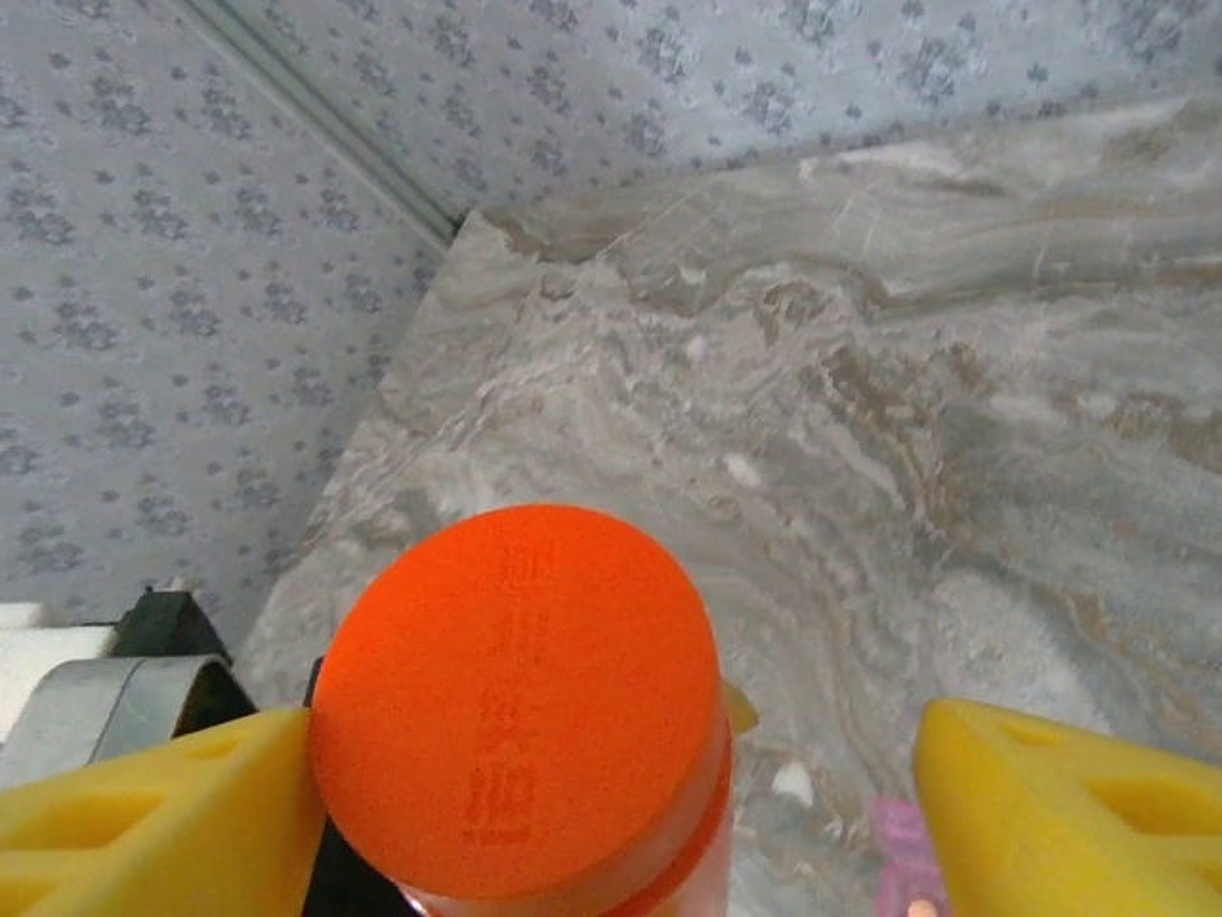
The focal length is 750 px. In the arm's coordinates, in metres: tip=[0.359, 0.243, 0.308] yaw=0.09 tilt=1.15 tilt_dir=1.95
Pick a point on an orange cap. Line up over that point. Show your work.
Orange cap: at (520, 749)
Going straight down, the gripper lands at: (622, 741)
Offset right in the picture ≈ -0.003 m
Offset up in the picture ≈ -0.004 m
Picture right, in the arm's axes = (cos(yaw), sin(yaw)) = (cos(0.09), sin(0.09)) = (0.996, 0.090)
Picture up, in the arm's axes = (-sin(yaw), cos(yaw)) = (-0.090, 0.996)
Move = offset right * picture right + offset up * picture up = -0.003 * (0.996, 0.090) + (-0.004) * (-0.090, 0.996) = (-0.003, -0.004) m
New position = tip + move = (0.359, 0.243) + (-0.003, -0.004) = (0.356, 0.239) m
Length of the move = sqrt((-0.003)^2 + (-0.004)^2) = 0.005 m
Lined up before moving (within 0.02 m)? 0.005 < 0.02, so yes
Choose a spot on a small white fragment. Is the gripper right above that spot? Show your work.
Small white fragment: at (791, 782)
Going straight down, the gripper lands at: (622, 741)
Offset right in the picture ≈ -0.086 m (as if seen from straight overhead; perspective puts the point's pixel right of the landing spot)
Offset up in the picture ≈ 0.058 m (as if seen from straight overhead; perspective puts the point's pixel below the landing spot)
Picture right, in the arm's axes = (cos(yaw), sin(yaw)) = (cos(0.09), sin(0.09)) = (0.996, 0.090)
Picture up, in the arm's axes = (-sin(yaw), cos(yaw)) = (-0.090, 0.996)
Move = offset right * picture right + offset up * picture up = -0.086 * (0.996, 0.090) + 0.058 * (-0.090, 0.996) = (-0.091, 0.050) m
New position = tip + move = (0.359, 0.243) + (-0.091, 0.050) = (0.268, 0.293) m
Length of the move = sqrt((-0.091)^2 + 0.050^2) = 0.104 m
Lined up (within 0.02 m)? 0.104 >= 0.02, so no
